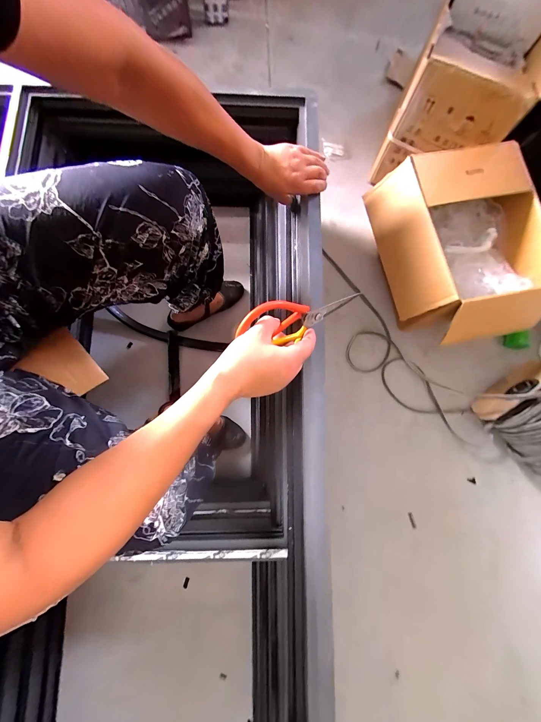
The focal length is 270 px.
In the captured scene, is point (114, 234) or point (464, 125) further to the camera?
point (464, 125)

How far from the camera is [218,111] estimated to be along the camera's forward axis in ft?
1.196

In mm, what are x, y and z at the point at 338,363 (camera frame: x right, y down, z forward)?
(226, 8, 883)

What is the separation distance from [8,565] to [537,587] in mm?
1168

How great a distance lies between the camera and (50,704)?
61.4 centimetres

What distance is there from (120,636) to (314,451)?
749 mm

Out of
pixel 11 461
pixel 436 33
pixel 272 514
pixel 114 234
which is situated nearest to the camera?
pixel 11 461

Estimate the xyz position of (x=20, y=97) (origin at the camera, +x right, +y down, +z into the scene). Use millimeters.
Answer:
(-497, -523, 528)

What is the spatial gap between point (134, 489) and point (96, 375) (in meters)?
0.350

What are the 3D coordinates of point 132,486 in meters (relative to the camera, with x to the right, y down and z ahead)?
(-0.119, 0.108, 0.230)

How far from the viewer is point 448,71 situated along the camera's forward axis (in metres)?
0.627

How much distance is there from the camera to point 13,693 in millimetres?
578

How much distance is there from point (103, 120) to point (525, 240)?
3.609 feet

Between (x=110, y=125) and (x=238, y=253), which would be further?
(x=238, y=253)

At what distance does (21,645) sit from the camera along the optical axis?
629 mm

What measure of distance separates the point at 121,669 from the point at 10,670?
251 mm

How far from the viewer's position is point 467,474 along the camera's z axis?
2.649 ft

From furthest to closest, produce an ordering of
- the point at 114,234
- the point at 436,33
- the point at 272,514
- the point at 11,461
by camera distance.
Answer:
the point at 436,33 > the point at 272,514 > the point at 114,234 > the point at 11,461

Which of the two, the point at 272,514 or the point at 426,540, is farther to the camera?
the point at 426,540

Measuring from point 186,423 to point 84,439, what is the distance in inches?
5.63

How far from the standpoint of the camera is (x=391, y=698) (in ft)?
2.268

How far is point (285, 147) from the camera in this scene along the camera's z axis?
0.467m

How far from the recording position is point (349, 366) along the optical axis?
873 mm
